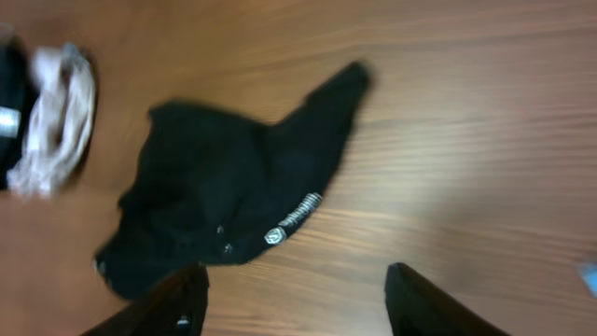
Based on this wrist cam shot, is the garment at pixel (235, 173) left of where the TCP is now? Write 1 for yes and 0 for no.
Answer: 1
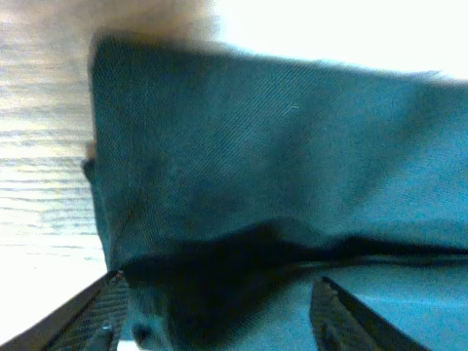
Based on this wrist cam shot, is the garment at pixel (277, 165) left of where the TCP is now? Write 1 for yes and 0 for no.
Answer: 0
